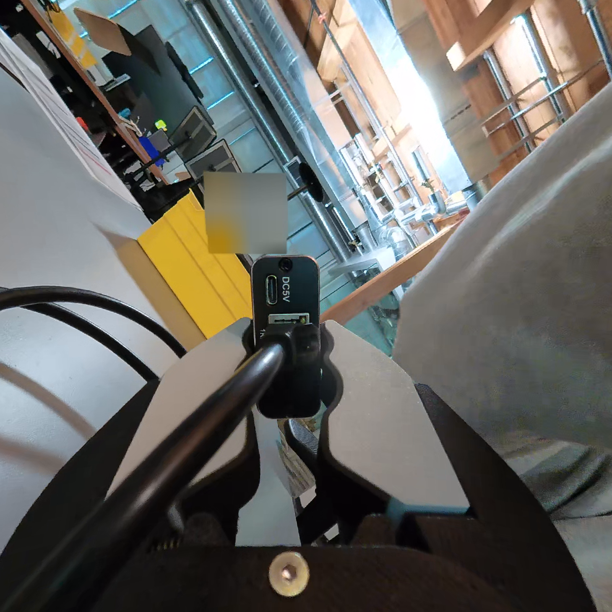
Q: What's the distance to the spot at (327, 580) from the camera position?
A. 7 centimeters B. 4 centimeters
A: B. 4 centimeters
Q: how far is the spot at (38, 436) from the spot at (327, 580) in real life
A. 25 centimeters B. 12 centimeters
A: B. 12 centimeters
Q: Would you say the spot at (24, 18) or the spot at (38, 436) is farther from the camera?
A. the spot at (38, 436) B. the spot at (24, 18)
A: B. the spot at (24, 18)
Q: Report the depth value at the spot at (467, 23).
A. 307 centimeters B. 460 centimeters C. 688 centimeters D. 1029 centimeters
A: A. 307 centimeters
